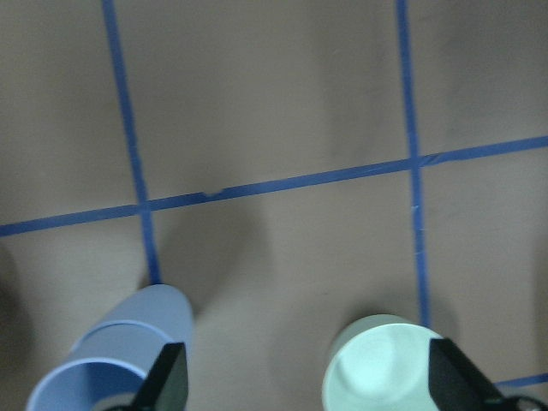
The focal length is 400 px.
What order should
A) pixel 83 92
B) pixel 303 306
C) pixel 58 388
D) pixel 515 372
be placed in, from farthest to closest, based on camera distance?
1. pixel 515 372
2. pixel 303 306
3. pixel 83 92
4. pixel 58 388

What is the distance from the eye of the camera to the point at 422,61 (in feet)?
1.131

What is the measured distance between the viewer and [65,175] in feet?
1.130

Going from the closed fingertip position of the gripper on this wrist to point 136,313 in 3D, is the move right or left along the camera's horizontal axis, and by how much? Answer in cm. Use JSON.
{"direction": "left", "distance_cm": 11.6}

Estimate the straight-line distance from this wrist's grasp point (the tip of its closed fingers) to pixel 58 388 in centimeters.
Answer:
18.6

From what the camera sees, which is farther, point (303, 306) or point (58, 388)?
point (303, 306)

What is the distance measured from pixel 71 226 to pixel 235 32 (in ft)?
0.726

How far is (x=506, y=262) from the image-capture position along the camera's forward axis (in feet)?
1.249

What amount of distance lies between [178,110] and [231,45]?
70mm

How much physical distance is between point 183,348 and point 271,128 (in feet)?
0.786

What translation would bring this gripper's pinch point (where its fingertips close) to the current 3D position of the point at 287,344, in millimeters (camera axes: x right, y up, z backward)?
(-1, -75, -221)

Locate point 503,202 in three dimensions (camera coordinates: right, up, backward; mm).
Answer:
(213, 4, -371)

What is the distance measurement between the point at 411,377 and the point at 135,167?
32.8 centimetres

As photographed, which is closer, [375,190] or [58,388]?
[58,388]

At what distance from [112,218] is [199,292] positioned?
103 mm

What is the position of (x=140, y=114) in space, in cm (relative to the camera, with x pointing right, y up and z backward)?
(-11.5, 7.9, -33.9)

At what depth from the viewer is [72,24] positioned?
0.324 meters

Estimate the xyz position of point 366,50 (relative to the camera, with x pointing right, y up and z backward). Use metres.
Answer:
(0.078, 0.134, -0.341)

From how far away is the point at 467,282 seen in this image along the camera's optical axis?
0.382 metres

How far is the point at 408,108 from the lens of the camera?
1.152 feet

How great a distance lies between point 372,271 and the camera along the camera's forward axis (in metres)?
0.375

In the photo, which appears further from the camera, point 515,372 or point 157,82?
point 515,372

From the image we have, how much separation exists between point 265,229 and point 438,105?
19.0cm

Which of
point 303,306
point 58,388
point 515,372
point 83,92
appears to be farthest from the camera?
point 515,372

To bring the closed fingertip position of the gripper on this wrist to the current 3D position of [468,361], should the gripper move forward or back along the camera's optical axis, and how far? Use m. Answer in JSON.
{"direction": "back", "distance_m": 0.035}

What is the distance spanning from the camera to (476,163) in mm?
363

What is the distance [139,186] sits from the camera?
0.349m
